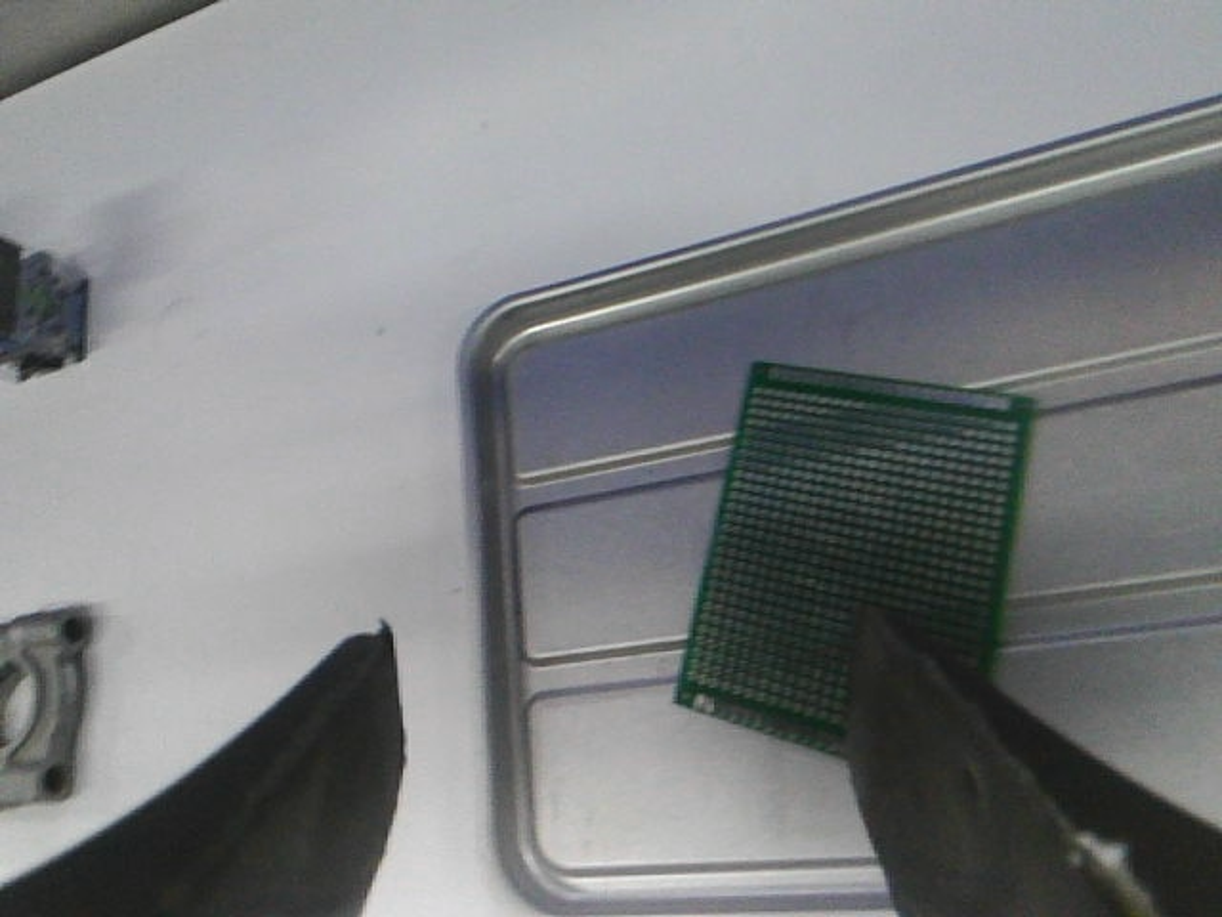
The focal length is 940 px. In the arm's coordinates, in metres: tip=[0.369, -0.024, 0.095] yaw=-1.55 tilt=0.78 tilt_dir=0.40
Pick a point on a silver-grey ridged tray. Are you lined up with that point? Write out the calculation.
Silver-grey ridged tray: pixel (1054, 272)
Where the gripper would land if it went straight down: (777, 728)
Error right in the image: about 0.067 m
Error up in the image: about 0.090 m
Image right, in the arm's axes = (cos(yaw), sin(yaw)) = (cos(-1.55), sin(-1.55)) = (0.021, -1.000)
Image up, in the arm's axes = (-sin(yaw), cos(yaw)) = (1.000, 0.021)
Move = error right * image right + error up * image up = 0.067 * (0.021, -1.000) + 0.090 * (1.000, 0.021) = (0.091, -0.065) m
New position = tip + move = (0.369, -0.024) + (0.091, -0.065) = (0.460, -0.089) m
Length of the move = sqrt(0.091^2 + (-0.065)^2) = 0.112 m
Lined up (within 0.02 m)? 0.112 >= 0.02, so no
